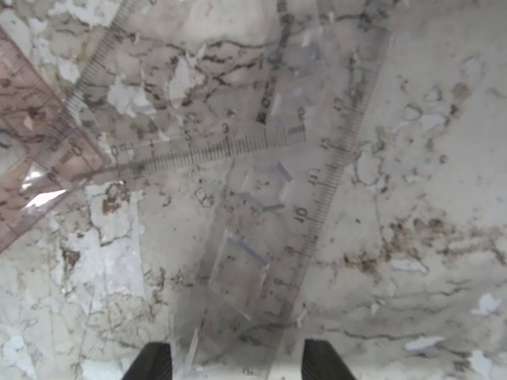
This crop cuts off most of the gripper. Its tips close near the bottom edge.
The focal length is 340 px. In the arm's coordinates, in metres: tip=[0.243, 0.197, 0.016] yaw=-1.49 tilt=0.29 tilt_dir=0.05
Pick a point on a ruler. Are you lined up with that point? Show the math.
Ruler: at (234, 318)
Spot straight below the gripper: (229, 339)
Gap right in the image ≈ 0.002 m
Gap up in the image ≈ 0.007 m
Image right, in the arm's axes = (cos(yaw), sin(yaw)) = (cos(-1.49), sin(-1.49)) = (0.081, -0.997)
Image up, in the arm's axes = (-sin(yaw), cos(yaw)) = (0.997, 0.081)
Move = gap right × image right + gap up × image up = 0.002 × (0.081, -0.997) + 0.007 × (0.997, 0.081) = (0.007, -0.001) m
Goal = tip + move = (0.243, 0.197) + (0.007, -0.001) = (0.250, 0.196) m
Distance to move = √(0.007² + (-0.001)²) = 0.007 m
Lined up (within 0.02 m)? 0.007 < 0.02, so yes
